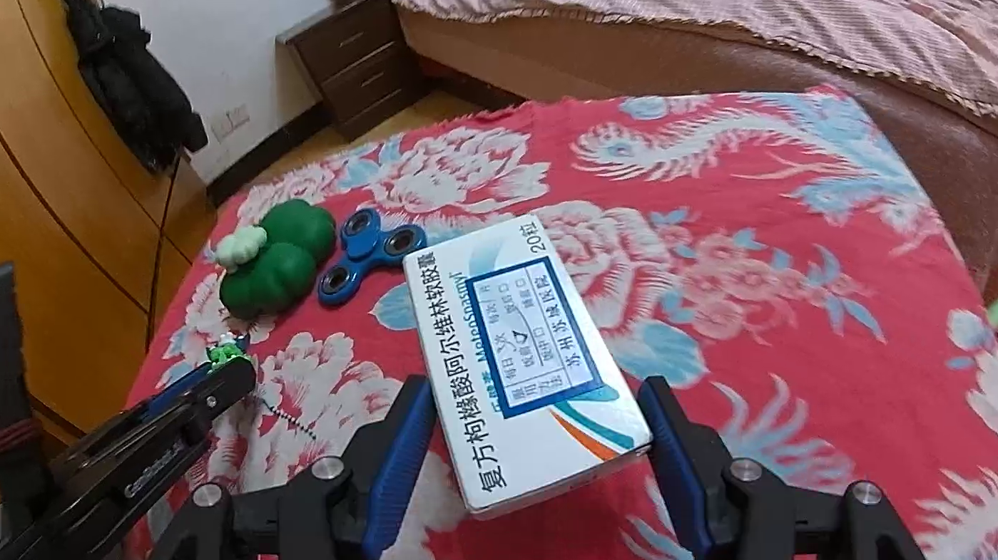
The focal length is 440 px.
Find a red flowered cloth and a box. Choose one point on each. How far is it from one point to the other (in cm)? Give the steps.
Red flowered cloth: pixel (752, 250), depth ≈ 19.1 cm
Box: pixel (538, 414), depth ≈ 10.5 cm
Difference in the image plane ≈ 11.3 cm
Depth difference = 19.1 − 10.5 = 8.6 cm
Total distance = √(difference in the image plane² + depth difference²) = √(11.3² + 8.6²) = 14.2 cm
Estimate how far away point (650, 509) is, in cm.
13.2
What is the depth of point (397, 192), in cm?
28.8
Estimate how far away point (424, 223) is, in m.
0.258
